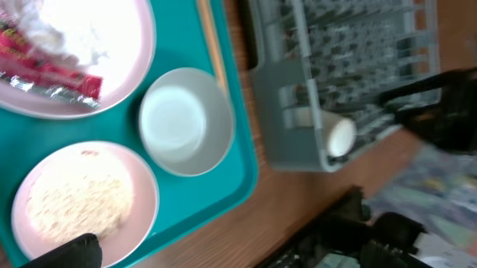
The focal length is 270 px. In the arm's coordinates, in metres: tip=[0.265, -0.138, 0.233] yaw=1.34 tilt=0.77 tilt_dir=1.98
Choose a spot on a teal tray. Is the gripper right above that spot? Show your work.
Teal tray: at (9, 139)
Going straight down, the gripper lands at: (93, 178)
Error right in the picture: about -0.067 m
Error up in the picture: about 0.039 m
Picture right, in the arm's axes = (cos(yaw), sin(yaw)) = (cos(1.34), sin(1.34)) = (0.229, 0.973)
Picture up, in the arm's axes = (-sin(yaw), cos(yaw)) = (-0.973, 0.229)
Move = error right * picture right + error up * picture up = -0.067 * (0.229, 0.973) + 0.039 * (-0.973, 0.229) = (-0.053, -0.056) m
New position = tip + move = (0.265, -0.138) + (-0.053, -0.056) = (0.212, -0.194) m
Distance to move = sqrt((-0.053)^2 + (-0.056)^2) = 0.077 m
Lined up (within 0.02 m)? 0.077 >= 0.02, so no
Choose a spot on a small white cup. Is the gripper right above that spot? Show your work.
Small white cup: at (338, 129)
Going straight down, the gripper lands at: (93, 178)
Error right in the picture: about 0.301 m
Error up in the picture: about 0.058 m
Picture right, in the arm's axes = (cos(yaw), sin(yaw)) = (cos(1.34), sin(1.34)) = (0.229, 0.973)
Picture up, in the arm's axes = (-sin(yaw), cos(yaw)) = (-0.973, 0.229)
Move = error right * picture right + error up * picture up = 0.301 * (0.229, 0.973) + 0.058 * (-0.973, 0.229) = (0.012, 0.306) m
New position = tip + move = (0.265, -0.138) + (0.012, 0.306) = (0.277, 0.168) m
Distance to move = sqrt(0.012^2 + 0.306^2) = 0.306 m
Lined up (within 0.02 m)? 0.306 >= 0.02, so no
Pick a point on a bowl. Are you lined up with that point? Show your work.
Bowl: at (187, 114)
Going straight down, the gripper lands at: (93, 178)
Error right in the picture: about 0.113 m
Error up in the picture: about 0.074 m
Picture right, in the arm's axes = (cos(yaw), sin(yaw)) = (cos(1.34), sin(1.34)) = (0.229, 0.973)
Picture up, in the arm's axes = (-sin(yaw), cos(yaw)) = (-0.973, 0.229)
Move = error right * picture right + error up * picture up = 0.113 * (0.229, 0.973) + 0.074 * (-0.973, 0.229) = (-0.046, 0.127) m
New position = tip + move = (0.265, -0.138) + (-0.046, 0.127) = (0.219, -0.011) m
Distance to move = sqrt((-0.046)^2 + 0.127^2) = 0.135 m
Lined up (within 0.02 m)? 0.135 >= 0.02, so no
